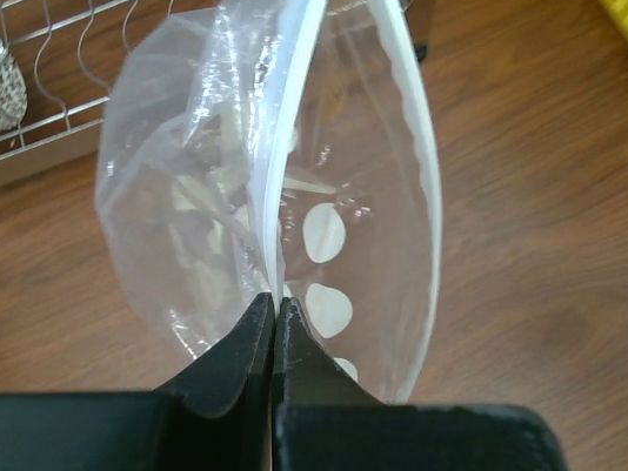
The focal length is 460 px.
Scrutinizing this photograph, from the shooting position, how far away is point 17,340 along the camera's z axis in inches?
13.87

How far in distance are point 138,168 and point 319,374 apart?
0.329 ft

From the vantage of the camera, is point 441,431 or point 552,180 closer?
point 441,431

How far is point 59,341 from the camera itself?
349 mm

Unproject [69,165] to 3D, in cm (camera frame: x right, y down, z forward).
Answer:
(-20.6, -6.0, 38.0)

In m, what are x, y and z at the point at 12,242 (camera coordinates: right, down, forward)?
(-0.249, 0.006, 0.370)

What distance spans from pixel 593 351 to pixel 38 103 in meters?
0.473

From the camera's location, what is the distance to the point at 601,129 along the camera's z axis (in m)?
0.342

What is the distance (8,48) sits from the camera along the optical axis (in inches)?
13.88

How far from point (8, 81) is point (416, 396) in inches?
15.39

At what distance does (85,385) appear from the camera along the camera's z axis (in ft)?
1.114

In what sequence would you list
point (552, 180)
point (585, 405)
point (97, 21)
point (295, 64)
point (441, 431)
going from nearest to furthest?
point (441, 431)
point (295, 64)
point (585, 405)
point (552, 180)
point (97, 21)

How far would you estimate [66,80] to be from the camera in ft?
1.293

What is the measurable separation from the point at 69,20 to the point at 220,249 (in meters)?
0.367

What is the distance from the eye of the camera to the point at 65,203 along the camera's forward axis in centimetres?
37.3

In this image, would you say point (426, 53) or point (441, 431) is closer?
point (441, 431)

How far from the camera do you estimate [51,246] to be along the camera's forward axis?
36.6 centimetres
